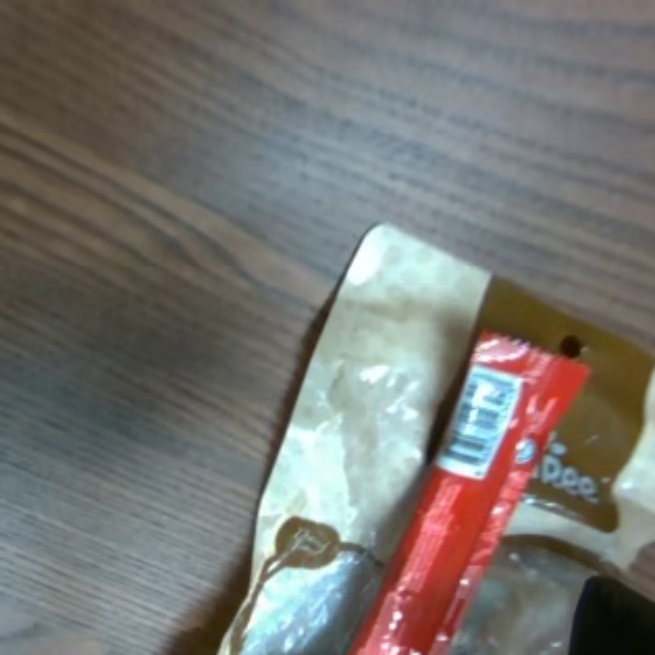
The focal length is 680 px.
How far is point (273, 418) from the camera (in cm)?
23.2
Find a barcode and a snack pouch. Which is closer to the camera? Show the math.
Barcode: pixel (489, 398), depth ≈ 19.6 cm
Snack pouch: pixel (622, 477), depth ≈ 22.5 cm
Depths: 19.6 < 22.5
Answer: barcode
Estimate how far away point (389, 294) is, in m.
0.218
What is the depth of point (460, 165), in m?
0.211
